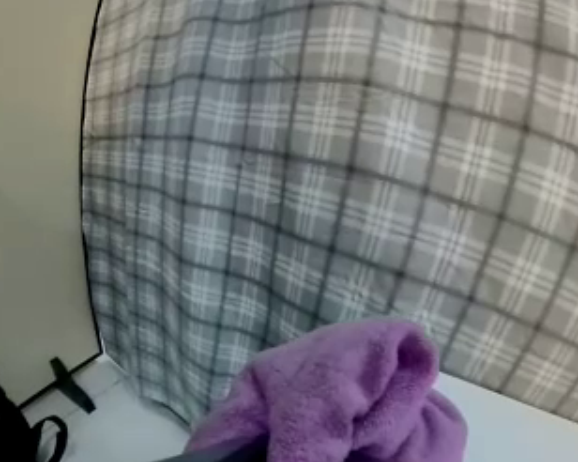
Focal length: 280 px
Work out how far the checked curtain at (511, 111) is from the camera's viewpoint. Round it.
around 8 inches
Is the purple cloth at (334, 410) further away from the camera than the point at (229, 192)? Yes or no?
no
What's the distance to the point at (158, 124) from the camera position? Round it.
around 17 inches
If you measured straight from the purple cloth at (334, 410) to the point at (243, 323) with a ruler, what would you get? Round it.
around 13 inches
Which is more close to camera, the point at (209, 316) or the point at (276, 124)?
the point at (276, 124)
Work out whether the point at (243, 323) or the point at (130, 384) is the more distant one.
the point at (130, 384)
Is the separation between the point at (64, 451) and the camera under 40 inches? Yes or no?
yes
